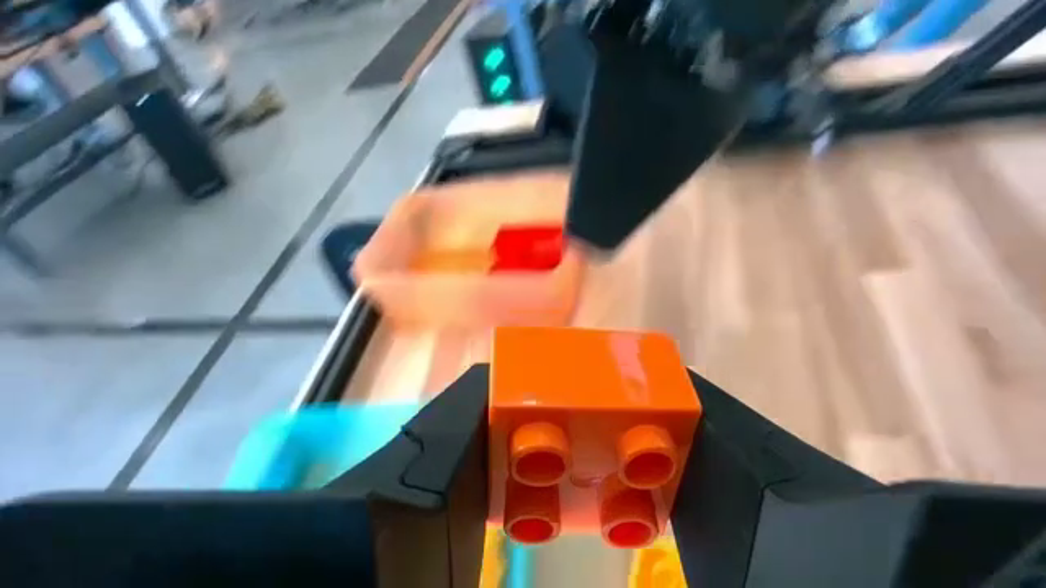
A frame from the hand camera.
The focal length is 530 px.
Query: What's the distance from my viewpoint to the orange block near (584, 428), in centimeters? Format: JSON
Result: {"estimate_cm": 8.1}
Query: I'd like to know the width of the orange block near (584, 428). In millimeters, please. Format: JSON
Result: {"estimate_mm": 31}
